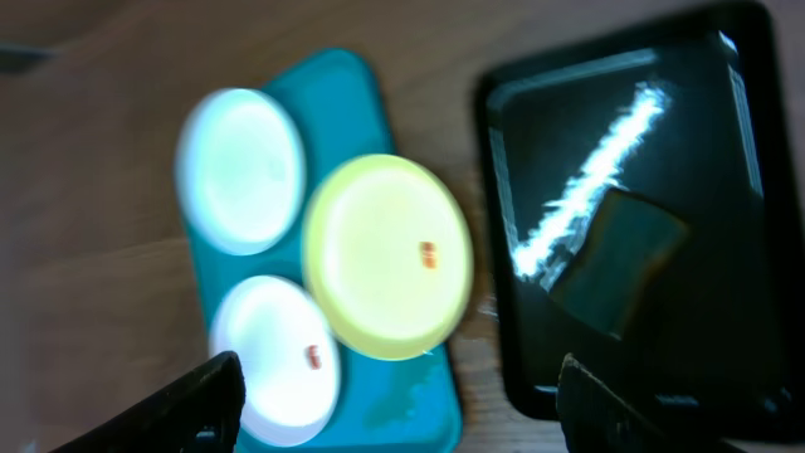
Suppose two grippers wait at opposite side edges of the image. Which one, right or left, has the longer reach to the sponge at pixel (624, 257)?
left

I want to add a text label beside the sponge at pixel (624, 257) on its side away from the gripper. Should it go to the left or right of the sponge at pixel (624, 257)?
right

